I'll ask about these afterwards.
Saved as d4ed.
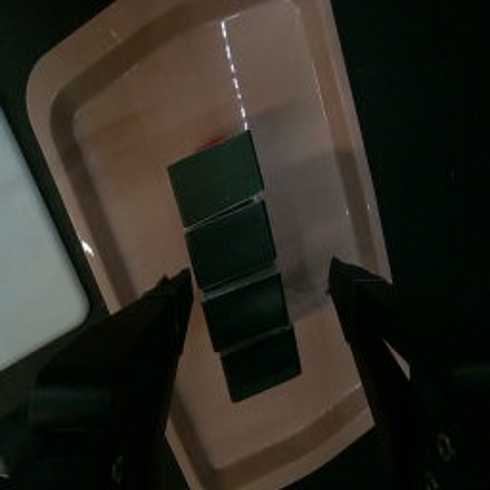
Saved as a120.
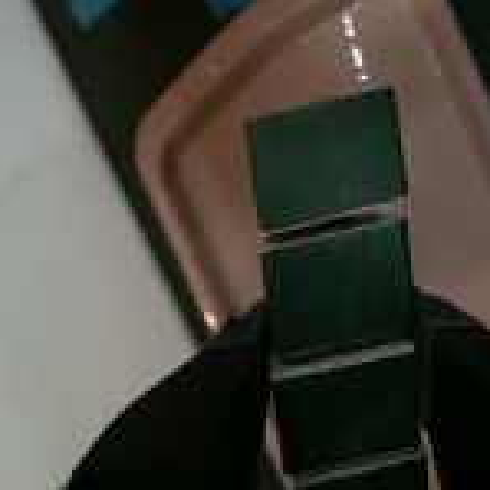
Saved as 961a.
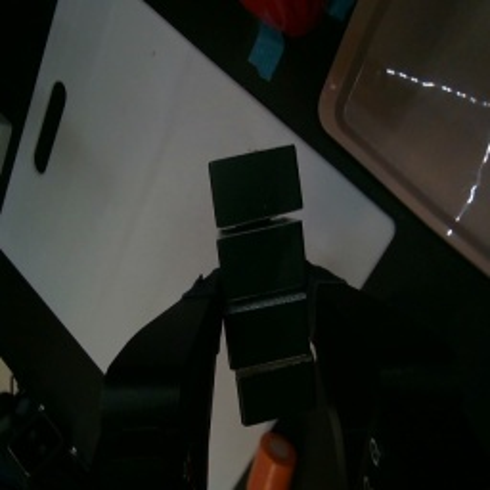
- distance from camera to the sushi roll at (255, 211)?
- roughly 12.0 centimetres
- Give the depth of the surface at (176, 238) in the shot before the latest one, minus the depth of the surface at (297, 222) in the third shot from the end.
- 7.1 centimetres
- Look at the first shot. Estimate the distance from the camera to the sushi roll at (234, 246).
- roughly 12.8 centimetres
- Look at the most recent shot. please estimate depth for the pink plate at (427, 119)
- roughly 22.2 centimetres
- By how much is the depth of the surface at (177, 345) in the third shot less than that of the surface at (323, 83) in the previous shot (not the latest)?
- 16.4 centimetres
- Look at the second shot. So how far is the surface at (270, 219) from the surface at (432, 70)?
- roughly 15.7 centimetres
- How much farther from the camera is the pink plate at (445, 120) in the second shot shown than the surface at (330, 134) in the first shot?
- 6.6 centimetres
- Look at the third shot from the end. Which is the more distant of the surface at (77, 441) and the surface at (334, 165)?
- the surface at (334, 165)
